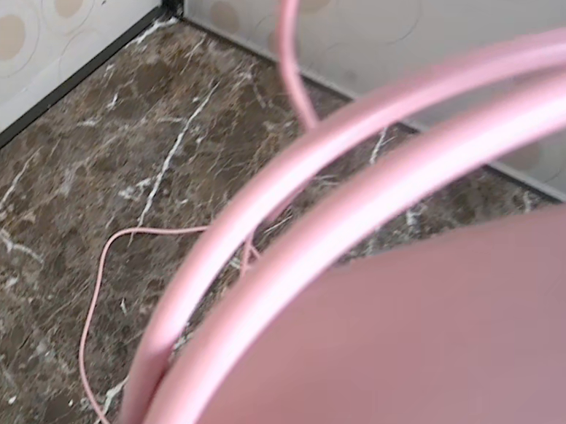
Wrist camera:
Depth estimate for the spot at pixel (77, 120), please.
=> 61.2 cm
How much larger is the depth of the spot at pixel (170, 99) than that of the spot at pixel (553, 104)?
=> 59.7 cm
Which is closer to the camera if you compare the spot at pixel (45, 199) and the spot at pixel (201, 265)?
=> the spot at pixel (201, 265)
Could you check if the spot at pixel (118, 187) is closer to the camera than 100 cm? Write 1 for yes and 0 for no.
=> 1
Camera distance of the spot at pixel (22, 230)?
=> 51.4 cm
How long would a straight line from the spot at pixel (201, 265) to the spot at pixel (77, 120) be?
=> 60.4 cm
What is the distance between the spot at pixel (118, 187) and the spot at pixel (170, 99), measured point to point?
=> 15.8 cm
